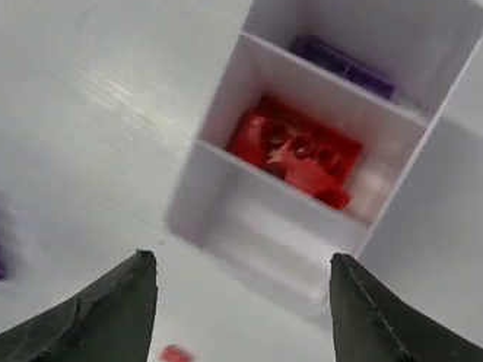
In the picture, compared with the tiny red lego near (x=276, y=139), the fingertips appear lower.
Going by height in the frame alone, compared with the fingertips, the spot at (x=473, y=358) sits lower.
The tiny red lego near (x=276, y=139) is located 19.3 centimeters from the end effector's fingertips.
